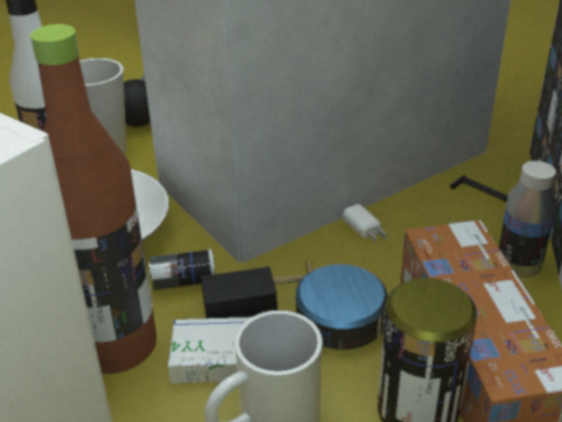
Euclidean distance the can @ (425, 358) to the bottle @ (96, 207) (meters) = 0.264
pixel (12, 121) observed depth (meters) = 0.464
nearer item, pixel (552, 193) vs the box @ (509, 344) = box @ (509, 344)
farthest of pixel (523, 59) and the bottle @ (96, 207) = pixel (523, 59)
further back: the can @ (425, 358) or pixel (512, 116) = pixel (512, 116)
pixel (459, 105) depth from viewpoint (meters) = 0.865
